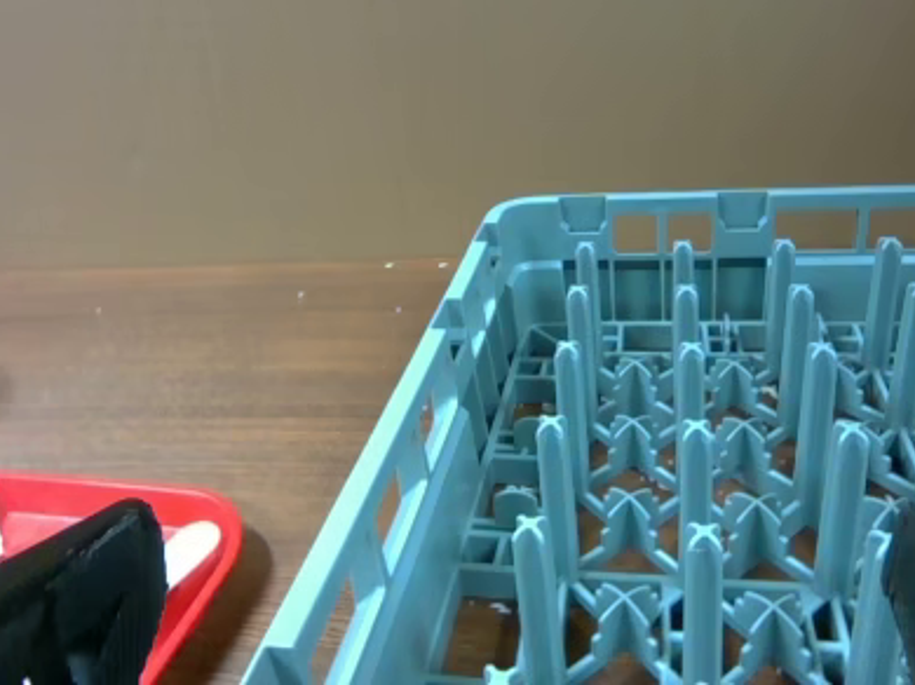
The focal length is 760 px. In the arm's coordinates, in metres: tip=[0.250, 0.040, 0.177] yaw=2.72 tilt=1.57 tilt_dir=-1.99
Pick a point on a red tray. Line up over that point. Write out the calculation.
Red tray: at (41, 500)
Where the gripper would land: below the image
Offset right in the image: about -0.271 m
Offset up in the image: about 0.229 m
Image right, in the arm's axes = (cos(yaw), sin(yaw)) = (cos(2.72), sin(2.72)) = (-0.912, 0.409)
Image up, in the arm's axes = (-sin(yaw), cos(yaw)) = (-0.409, -0.912)
Move = offset right * image right + offset up * image up = -0.271 * (-0.912, 0.409) + 0.229 * (-0.409, -0.912) = (0.153, -0.320) m
Target = tip + move = (0.250, 0.040) + (0.153, -0.320) = (0.403, -0.280) m
Distance to move = sqrt(0.153^2 + (-0.320)^2) = 0.355 m
Lined up already (within 0.02 m)? 0.355 >= 0.02, so no
